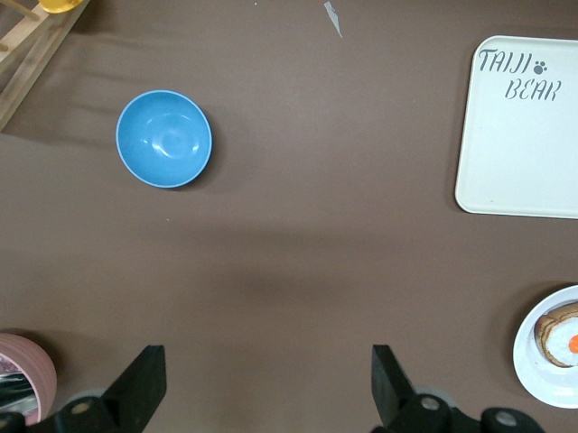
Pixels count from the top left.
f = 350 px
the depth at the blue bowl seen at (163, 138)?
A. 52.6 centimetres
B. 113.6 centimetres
A

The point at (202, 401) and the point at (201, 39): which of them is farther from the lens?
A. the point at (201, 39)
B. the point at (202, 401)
B

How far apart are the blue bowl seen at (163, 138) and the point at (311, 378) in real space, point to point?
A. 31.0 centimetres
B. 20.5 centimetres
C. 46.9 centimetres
C

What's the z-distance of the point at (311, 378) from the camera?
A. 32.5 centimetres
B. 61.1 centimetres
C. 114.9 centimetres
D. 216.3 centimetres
B

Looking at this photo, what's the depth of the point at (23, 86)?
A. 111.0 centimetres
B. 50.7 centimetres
B

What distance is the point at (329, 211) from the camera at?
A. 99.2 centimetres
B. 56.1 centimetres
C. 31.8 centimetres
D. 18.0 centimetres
B

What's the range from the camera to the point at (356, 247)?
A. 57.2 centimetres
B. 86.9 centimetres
A

